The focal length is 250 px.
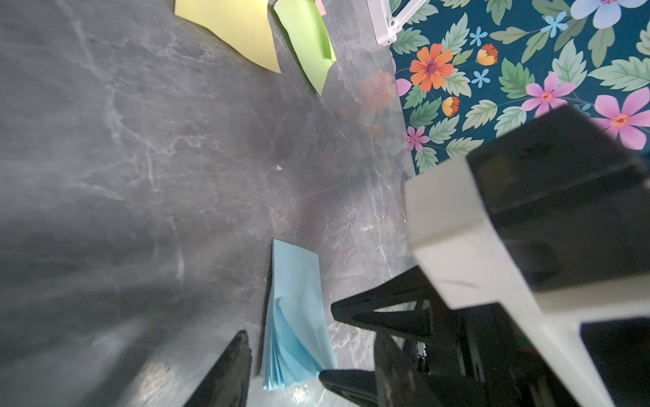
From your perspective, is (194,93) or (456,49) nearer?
(194,93)

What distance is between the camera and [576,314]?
0.214 feet

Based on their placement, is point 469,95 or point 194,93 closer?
point 194,93

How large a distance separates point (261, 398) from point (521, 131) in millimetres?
159

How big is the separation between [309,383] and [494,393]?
0.12 metres

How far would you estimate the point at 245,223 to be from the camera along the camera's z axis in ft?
0.47

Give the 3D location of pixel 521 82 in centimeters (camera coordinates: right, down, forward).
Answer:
(38.1, -22.2, 49.6)

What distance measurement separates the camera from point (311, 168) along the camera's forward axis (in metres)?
0.21

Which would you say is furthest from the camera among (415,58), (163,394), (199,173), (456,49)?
(415,58)

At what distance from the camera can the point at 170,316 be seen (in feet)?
0.34

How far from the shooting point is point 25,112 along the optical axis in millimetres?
75

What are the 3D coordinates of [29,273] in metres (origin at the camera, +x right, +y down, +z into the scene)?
(-0.088, 0.019, 0.072)

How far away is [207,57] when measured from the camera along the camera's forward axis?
0.14m

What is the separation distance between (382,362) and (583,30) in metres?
0.64

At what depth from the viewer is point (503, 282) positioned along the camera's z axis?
6.6 cm

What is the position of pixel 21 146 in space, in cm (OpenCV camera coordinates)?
(-9.4, -1.7, 7.4)

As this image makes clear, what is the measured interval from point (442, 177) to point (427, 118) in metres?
0.58

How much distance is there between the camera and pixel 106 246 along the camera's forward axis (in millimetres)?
88

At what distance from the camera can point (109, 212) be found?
90mm

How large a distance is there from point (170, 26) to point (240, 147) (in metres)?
0.06

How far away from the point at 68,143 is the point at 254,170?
8.4cm

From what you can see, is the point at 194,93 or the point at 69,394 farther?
the point at 194,93

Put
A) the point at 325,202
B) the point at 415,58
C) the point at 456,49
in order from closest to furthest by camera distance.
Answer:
the point at 325,202 → the point at 456,49 → the point at 415,58
